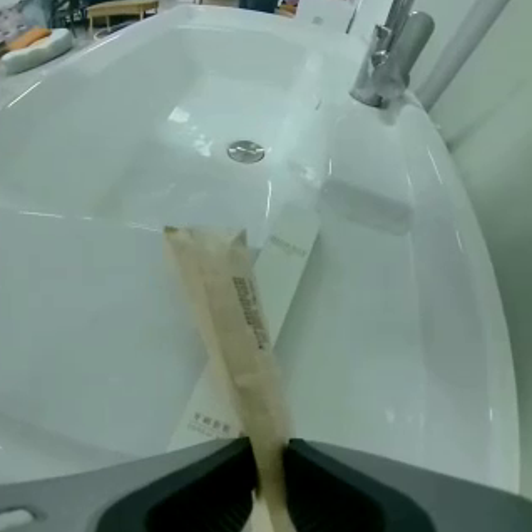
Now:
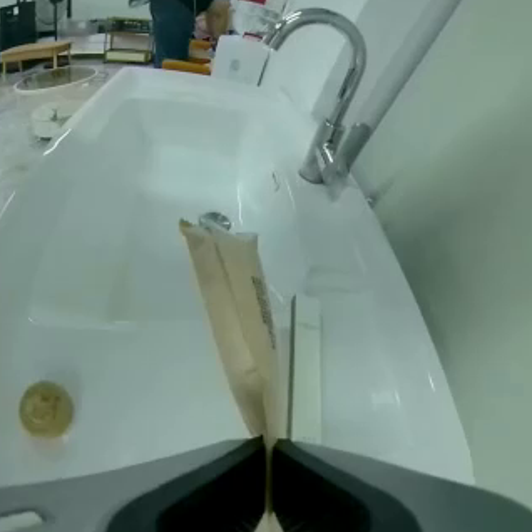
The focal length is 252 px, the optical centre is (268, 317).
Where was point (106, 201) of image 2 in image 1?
[128, 117]
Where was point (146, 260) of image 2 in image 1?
[152, 177]
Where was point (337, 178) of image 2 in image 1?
[391, 90]
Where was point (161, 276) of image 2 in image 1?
[161, 194]
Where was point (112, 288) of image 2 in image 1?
[104, 199]
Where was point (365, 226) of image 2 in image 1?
[424, 150]
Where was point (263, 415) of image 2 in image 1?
moved
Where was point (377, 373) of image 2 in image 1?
[394, 354]
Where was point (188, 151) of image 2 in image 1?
[237, 84]
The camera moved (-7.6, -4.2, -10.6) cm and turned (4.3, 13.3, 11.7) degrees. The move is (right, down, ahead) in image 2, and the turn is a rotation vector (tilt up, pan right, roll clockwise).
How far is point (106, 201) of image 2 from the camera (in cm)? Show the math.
In image 1: (128, 117)
Lens distortion: too large to triangulate
Depth: about 38.4 cm
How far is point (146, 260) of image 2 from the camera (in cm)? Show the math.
In image 1: (152, 177)
Lens distortion: too large to triangulate
Depth: about 39.4 cm
